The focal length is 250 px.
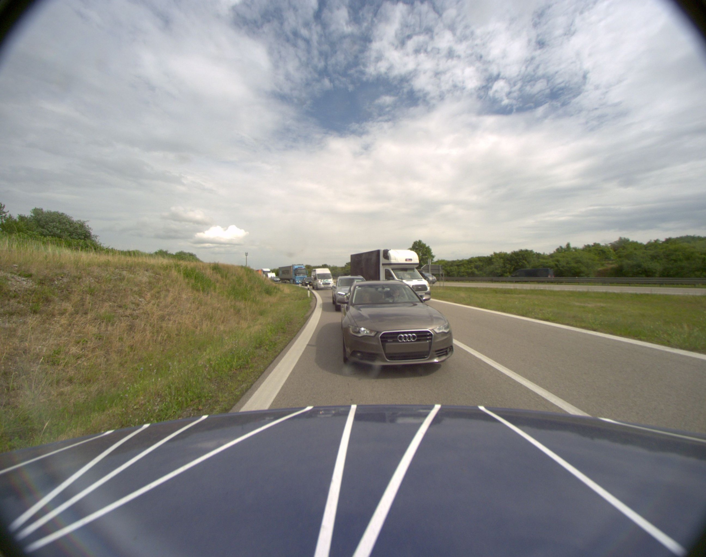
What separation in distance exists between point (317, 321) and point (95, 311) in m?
6.32

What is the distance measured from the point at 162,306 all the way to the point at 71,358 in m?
4.16

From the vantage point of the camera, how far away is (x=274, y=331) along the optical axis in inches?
304

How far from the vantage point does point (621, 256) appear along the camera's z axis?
42.4 meters

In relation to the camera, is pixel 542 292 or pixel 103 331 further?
pixel 542 292

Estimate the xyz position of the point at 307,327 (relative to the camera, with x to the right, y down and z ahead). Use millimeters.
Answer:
(-1641, 1584, 8590)

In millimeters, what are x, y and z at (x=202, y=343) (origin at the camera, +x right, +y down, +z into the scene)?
(-4698, 1926, 7672)

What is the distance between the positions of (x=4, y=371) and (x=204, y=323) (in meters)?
5.18

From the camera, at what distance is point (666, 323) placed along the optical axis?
10334 mm

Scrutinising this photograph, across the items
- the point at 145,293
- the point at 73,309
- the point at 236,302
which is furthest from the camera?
the point at 236,302

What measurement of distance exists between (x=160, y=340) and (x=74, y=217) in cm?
7145

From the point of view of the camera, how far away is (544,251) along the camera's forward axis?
58485 mm

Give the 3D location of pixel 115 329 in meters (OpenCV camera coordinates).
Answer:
(-6.14, 1.24, 6.36)

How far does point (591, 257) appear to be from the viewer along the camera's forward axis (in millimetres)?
45931

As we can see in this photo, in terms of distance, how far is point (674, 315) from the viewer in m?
11.8

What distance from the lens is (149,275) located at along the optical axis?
35.4 feet

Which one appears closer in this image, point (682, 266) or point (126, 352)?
point (126, 352)

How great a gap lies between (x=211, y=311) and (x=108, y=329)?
14.7 feet

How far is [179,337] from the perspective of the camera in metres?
7.56

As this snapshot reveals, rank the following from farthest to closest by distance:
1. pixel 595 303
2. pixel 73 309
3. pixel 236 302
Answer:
1. pixel 595 303
2. pixel 236 302
3. pixel 73 309

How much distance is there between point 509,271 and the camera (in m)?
53.0

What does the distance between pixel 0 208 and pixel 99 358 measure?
51698 millimetres

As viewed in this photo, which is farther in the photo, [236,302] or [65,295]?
[236,302]
